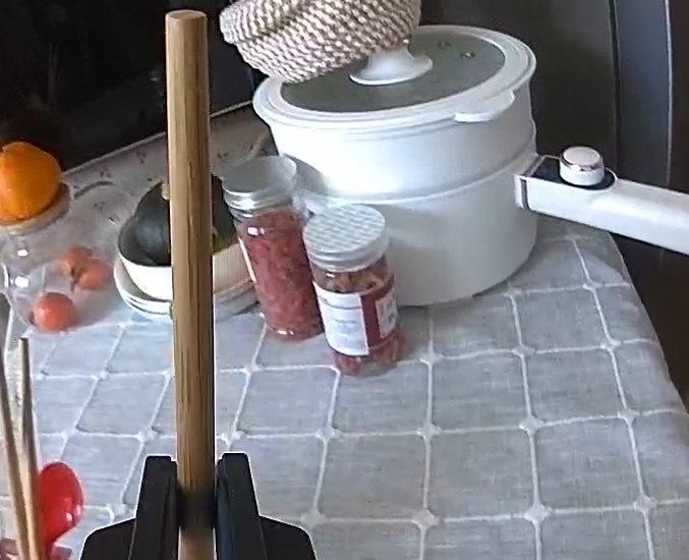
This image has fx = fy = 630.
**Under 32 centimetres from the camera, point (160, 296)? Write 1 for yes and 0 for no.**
0

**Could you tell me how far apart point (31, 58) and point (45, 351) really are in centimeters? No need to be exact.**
I get 30 centimetres.

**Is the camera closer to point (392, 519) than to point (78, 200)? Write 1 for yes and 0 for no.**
1

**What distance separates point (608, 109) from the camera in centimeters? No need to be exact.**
Depth: 56 centimetres.

